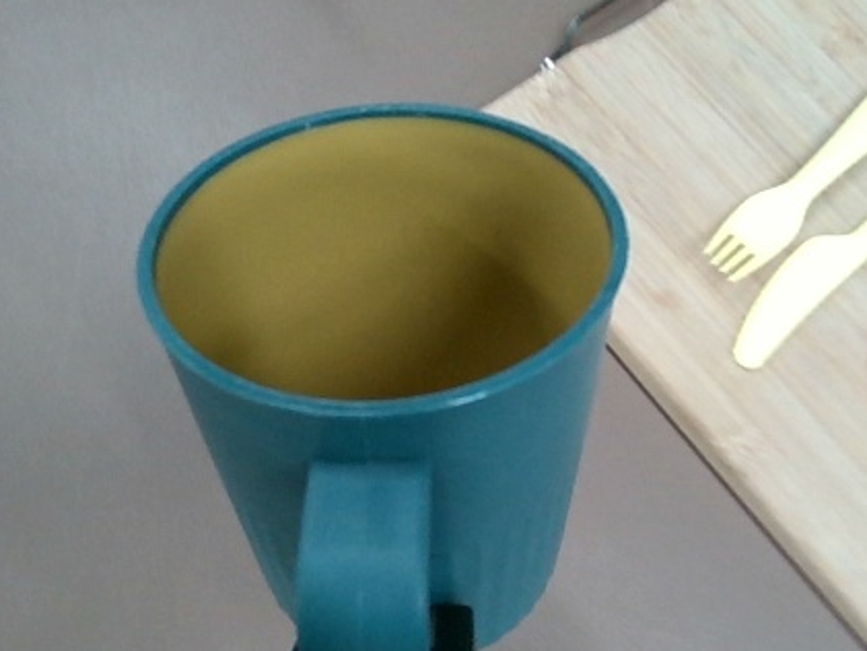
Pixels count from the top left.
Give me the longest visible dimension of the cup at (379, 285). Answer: 10.8 centimetres
